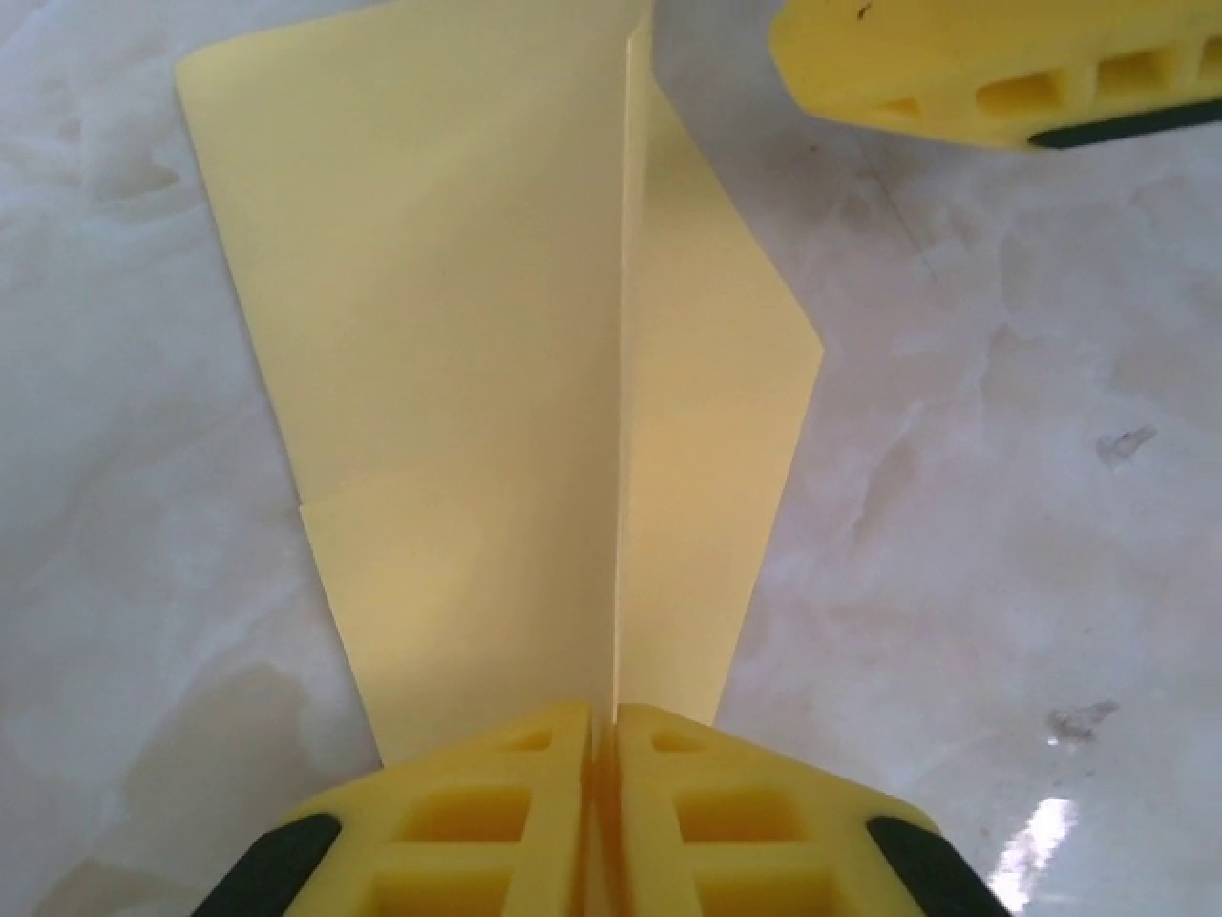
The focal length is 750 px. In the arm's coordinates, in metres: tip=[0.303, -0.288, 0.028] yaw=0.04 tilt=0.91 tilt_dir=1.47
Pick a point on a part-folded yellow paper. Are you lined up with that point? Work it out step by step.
Part-folded yellow paper: at (537, 352)
Spot straight below the gripper: (586, 749)
Offset right in the picture ~ -0.010 m
Offset up in the picture ~ 0.064 m
Picture right, in the arm's axes = (cos(yaw), sin(yaw)) = (cos(0.04), sin(0.04)) = (0.999, 0.040)
Picture up, in the arm's axes = (-sin(yaw), cos(yaw)) = (-0.040, 0.999)
Move = offset right * picture right + offset up * picture up = -0.010 * (0.999, 0.040) + 0.064 * (-0.040, 0.999) = (-0.013, 0.064) m
Goal = tip + move = (0.303, -0.288) + (-0.013, 0.064) = (0.290, -0.224) m
Length of the move = sqrt((-0.013)**2 + 0.064**2) = 0.065 m
Lined up (within 0.02 m)? 0.065 >= 0.02, so no
